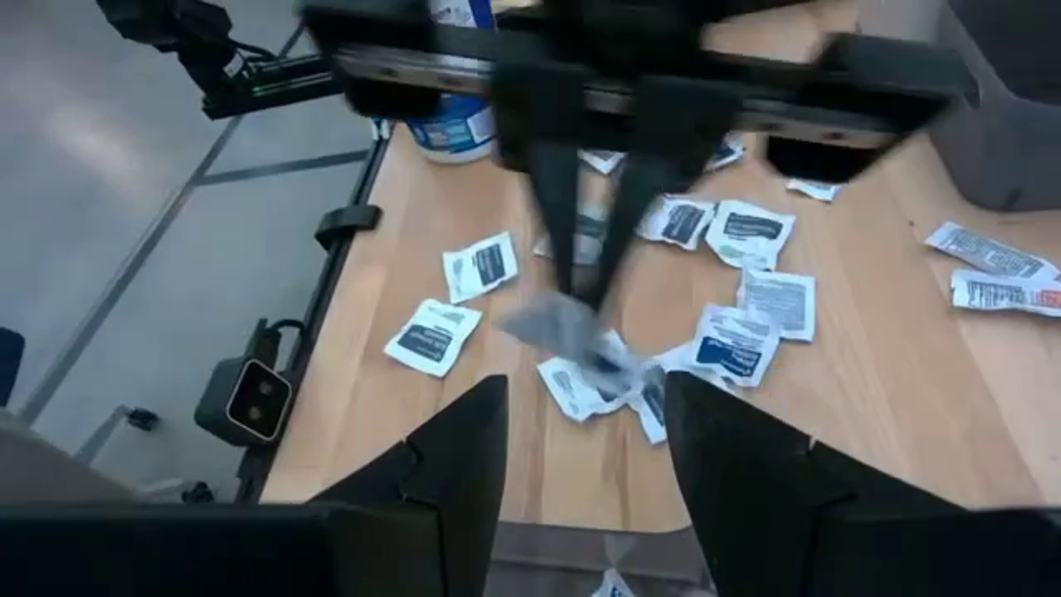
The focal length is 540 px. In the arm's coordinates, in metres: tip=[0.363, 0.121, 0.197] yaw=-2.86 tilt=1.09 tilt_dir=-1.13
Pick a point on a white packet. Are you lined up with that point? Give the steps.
White packet: at (425, 345)
Going straight down, the gripper lands: below the picture
Offset right in the picture ≈ -0.139 m
Offset up in the picture ≈ 0.162 m
Picture right, in the arm's axes = (cos(yaw), sin(yaw)) = (cos(-2.86), sin(-2.86)) = (-0.961, -0.278)
Picture up, in the arm's axes = (-sin(yaw), cos(yaw)) = (0.278, -0.961)
Move = offset right · picture right + offset up · picture up = -0.139 · (-0.961, -0.278) + 0.162 · (0.278, -0.961) = (0.179, -0.117) m
New position = tip + move = (0.363, 0.121) + (0.179, -0.117) = (0.542, 0.004) m
Length of the move = √(0.179² + (-0.117)²) = 0.214 m
Lined up (within 0.02 m)? 0.214 ≥ 0.02, so no
